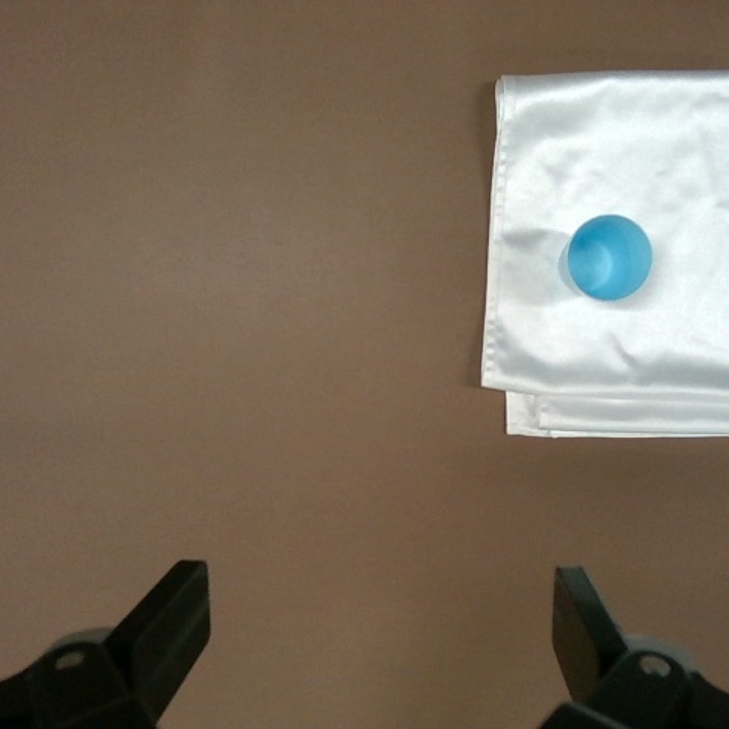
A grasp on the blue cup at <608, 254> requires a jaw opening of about 75 mm.
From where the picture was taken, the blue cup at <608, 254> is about 536 mm away.
